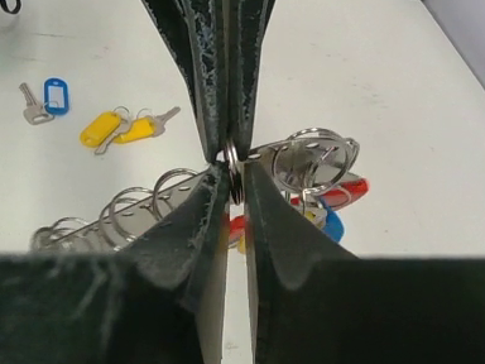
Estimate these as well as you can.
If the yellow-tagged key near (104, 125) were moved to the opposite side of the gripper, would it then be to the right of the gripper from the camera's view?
yes
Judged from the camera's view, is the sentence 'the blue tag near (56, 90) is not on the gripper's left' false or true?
false
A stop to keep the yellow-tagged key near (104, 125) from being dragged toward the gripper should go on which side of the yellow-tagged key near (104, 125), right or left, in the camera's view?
right
